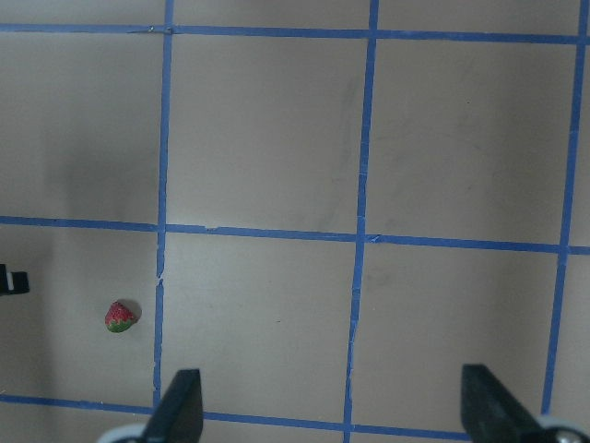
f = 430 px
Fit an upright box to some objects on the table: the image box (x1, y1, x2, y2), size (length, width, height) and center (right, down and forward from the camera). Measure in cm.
red strawberry: [105, 302, 137, 333], [3.2, 2.9, 2.7], [-21.3, 11.6, 52.9] cm

